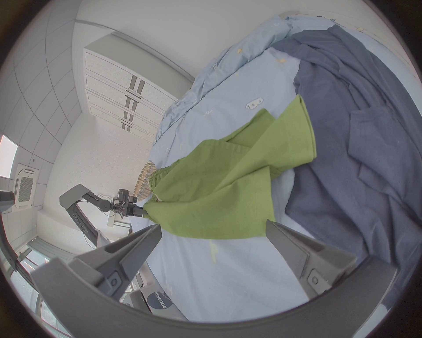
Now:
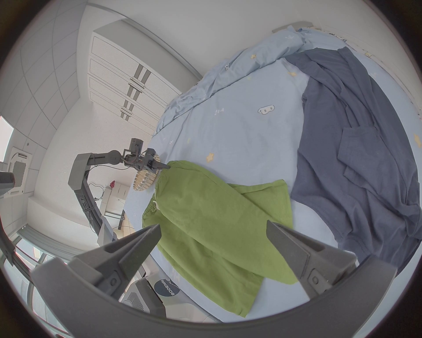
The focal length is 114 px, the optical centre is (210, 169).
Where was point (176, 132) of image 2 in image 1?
[171, 139]
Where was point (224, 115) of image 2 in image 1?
[213, 116]
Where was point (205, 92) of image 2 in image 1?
[196, 95]
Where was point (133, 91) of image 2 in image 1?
[130, 102]
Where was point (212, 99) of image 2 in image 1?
[203, 101]
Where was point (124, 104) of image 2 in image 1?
[124, 116]
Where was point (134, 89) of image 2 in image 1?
[131, 100]
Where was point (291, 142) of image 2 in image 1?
hidden
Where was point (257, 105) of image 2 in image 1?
[245, 100]
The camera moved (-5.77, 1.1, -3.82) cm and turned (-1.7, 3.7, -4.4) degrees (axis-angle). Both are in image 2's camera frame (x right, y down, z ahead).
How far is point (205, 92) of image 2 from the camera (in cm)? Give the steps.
In image 1: (196, 95)
Lens distortion: too large to triangulate
Depth by eye ≈ 63.4 cm
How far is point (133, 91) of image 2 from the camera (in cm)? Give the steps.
In image 1: (130, 102)
Lens distortion: too large to triangulate
Depth by eye ≈ 125.5 cm
